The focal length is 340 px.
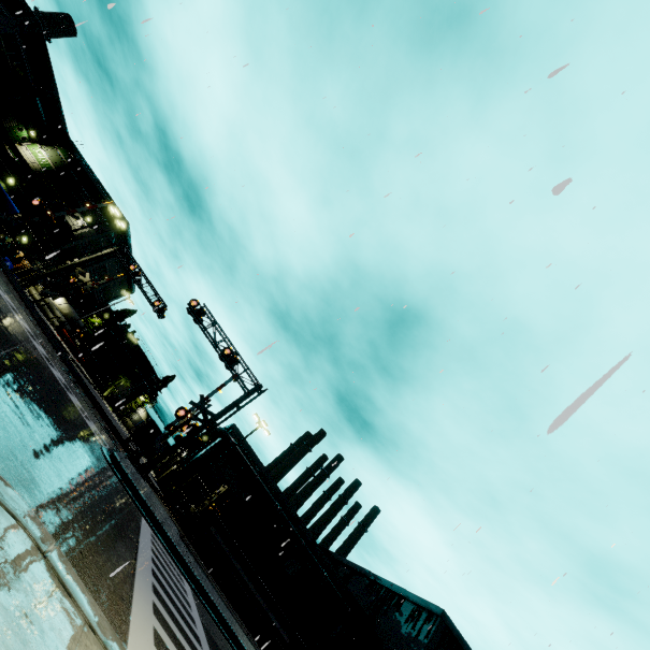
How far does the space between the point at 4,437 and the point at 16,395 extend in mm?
2369

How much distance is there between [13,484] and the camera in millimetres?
3583

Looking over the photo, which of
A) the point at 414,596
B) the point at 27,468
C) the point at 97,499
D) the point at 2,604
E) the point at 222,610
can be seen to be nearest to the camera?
the point at 2,604

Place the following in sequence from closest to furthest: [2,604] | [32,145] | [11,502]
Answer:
[2,604] < [11,502] < [32,145]

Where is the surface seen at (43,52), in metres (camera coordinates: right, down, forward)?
(-33.07, -32.12, 39.92)

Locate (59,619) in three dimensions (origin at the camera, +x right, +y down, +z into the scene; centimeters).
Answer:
(-159, 176, 211)

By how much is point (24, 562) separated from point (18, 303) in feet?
81.9

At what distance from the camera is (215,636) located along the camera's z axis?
1000cm

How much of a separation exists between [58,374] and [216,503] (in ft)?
53.4

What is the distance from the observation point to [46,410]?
7716 mm

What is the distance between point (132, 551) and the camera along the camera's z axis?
22.6 feet

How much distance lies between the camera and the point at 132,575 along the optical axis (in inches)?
226

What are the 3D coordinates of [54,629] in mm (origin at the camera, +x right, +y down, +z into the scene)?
(-1528, 1712, 1991)

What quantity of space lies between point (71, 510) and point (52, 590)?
326cm

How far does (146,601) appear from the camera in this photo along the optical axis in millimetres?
5549

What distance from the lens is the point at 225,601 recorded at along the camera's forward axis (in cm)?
2085

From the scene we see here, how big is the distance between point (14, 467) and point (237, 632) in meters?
14.7

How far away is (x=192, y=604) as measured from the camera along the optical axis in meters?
9.92

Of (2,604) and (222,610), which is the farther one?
(222,610)

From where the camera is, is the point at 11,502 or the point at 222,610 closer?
the point at 11,502

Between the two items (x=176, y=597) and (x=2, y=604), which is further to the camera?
(x=176, y=597)

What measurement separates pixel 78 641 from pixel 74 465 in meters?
5.87

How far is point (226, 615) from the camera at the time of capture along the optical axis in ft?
45.7
